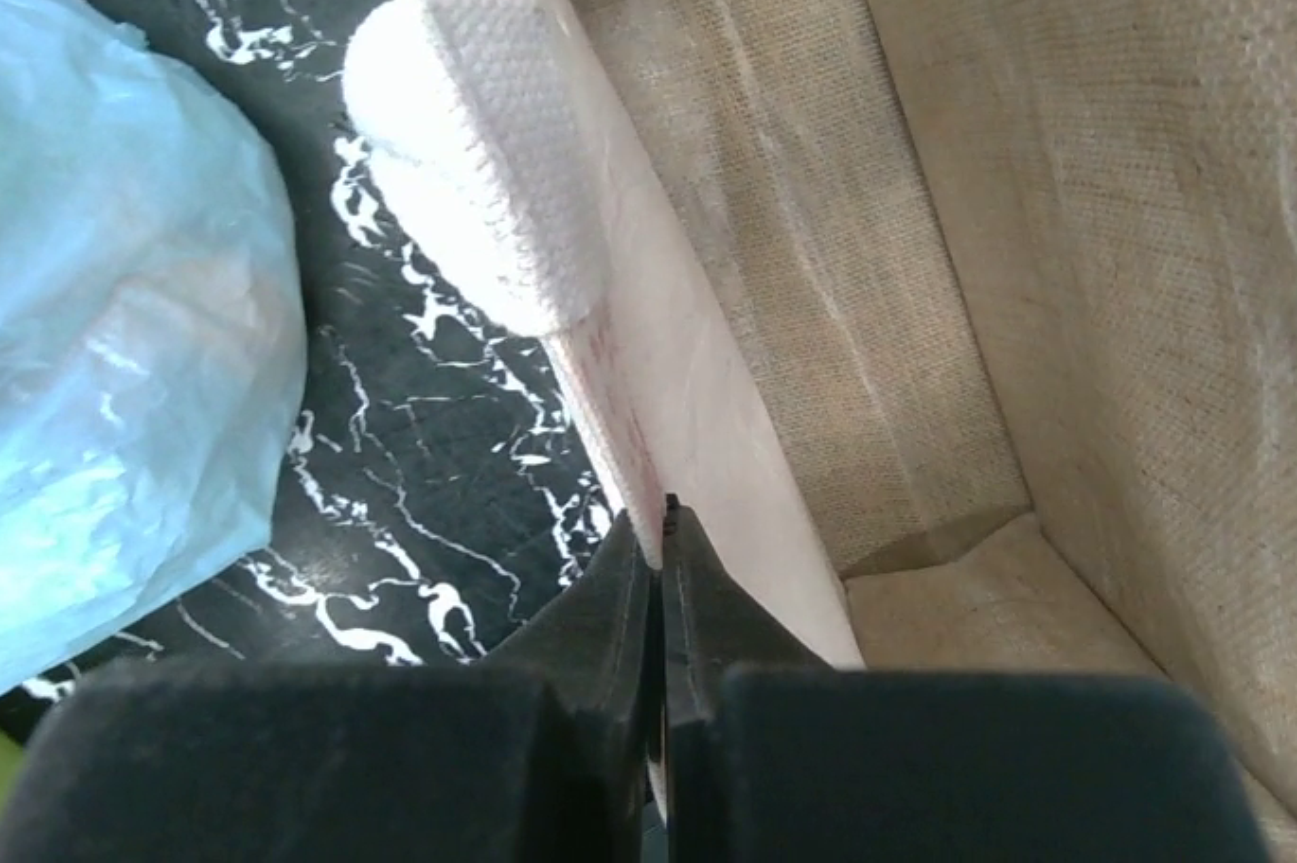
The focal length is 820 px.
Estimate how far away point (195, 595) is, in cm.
38.6
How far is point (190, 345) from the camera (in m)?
0.268
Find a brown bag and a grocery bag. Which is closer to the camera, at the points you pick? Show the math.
Brown bag: pixel (924, 239), depth ≈ 33.6 cm
Grocery bag: pixel (35, 334), depth ≈ 23.2 cm
Compare the depths: 23.2 < 33.6
Answer: grocery bag
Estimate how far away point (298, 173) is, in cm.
32.4
